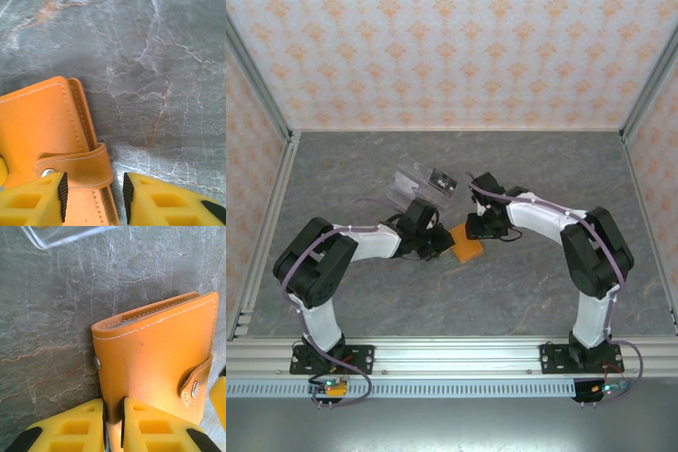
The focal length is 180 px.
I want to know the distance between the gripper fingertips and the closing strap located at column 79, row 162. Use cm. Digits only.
1.3
